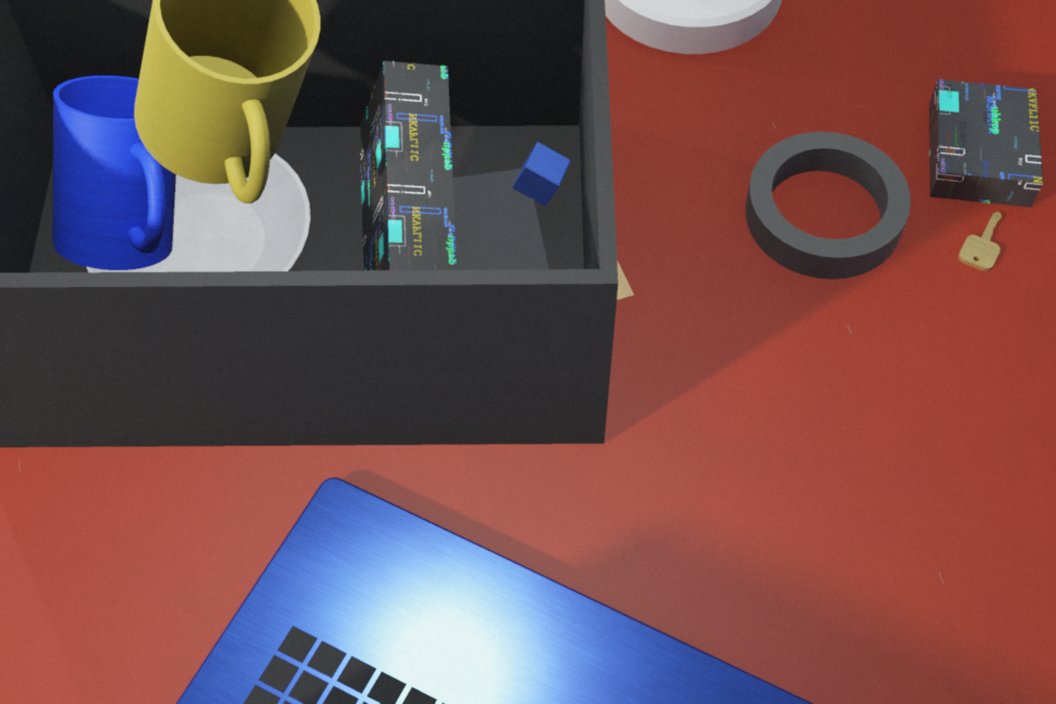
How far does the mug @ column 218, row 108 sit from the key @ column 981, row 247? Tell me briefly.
Estimated: 0.503 meters.
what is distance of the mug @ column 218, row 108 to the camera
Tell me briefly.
The camera is 0.763 meters from the mug @ column 218, row 108.
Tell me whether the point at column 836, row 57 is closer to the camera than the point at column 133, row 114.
No
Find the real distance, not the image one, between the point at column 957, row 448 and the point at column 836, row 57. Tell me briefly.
My estimate is 0.323 meters.
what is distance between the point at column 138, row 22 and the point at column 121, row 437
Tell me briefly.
Around 0.267 meters, point to point.
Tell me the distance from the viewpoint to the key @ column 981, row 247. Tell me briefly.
0.953 meters, roughly.
